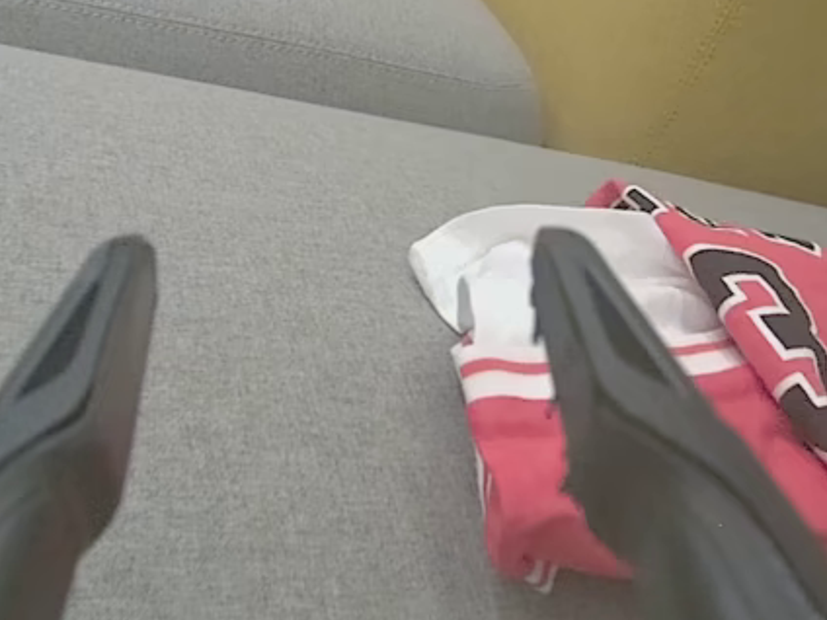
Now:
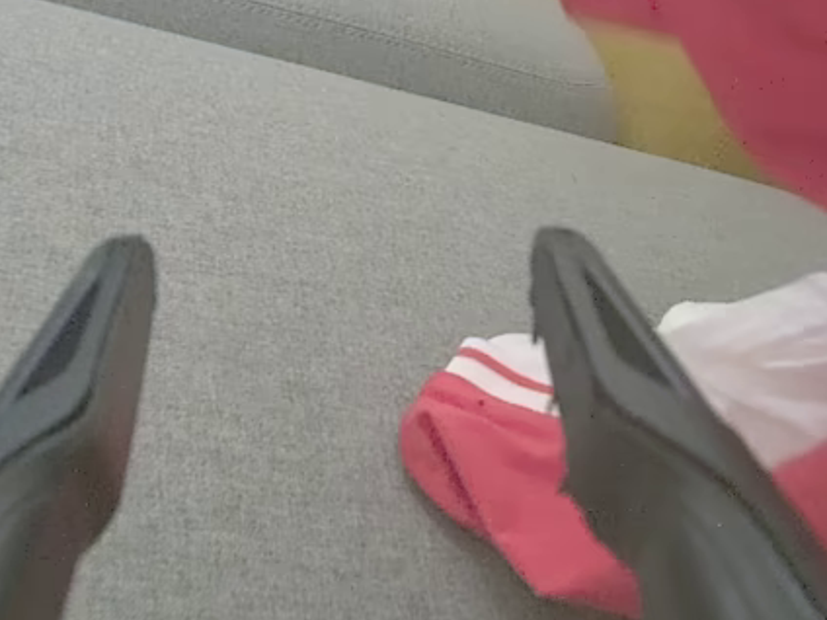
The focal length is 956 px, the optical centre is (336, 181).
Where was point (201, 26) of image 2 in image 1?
[114, 48]
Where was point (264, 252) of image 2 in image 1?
[164, 289]
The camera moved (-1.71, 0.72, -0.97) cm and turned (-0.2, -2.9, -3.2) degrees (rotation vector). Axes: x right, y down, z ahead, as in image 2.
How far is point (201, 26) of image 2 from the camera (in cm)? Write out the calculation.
In image 1: (114, 48)
Lens distortion: small
Without the rotation = (114, 48) rotated by (0.2, 2.9, 3.2) degrees = (172, 35)
Shift in x = 172 - 201 = -29 px
Pixels from centre = 172 - 336 = -164 px
Depth = (focal length × move right - pixels from centre × move ahead) / shift = (956 × (-1.71) - (-164) × (-0.97)) / (-29) = (-1634.76 - 159.08) / (-29) = -1793.84 / (-29) = 61.9 cm
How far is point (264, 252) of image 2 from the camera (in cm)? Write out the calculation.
In image 1: (164, 289)
Lens distortion: small
Without the rotation = (164, 289) rotated by (0.2, 2.9, 3.2) degrees = (208, 276)
Shift in x = 208 - 264 = -56 px
Pixels from centre = 208 - 336 = -128 px
Depth = (focal length × move right - pixels from centre × move ahead) / shift = (956 × (-1.71) - (-128) × (-0.97)) / (-56) = (-1634.76 - 124.16) / (-56) = -1758.92 / (-56) = 31.4 cm
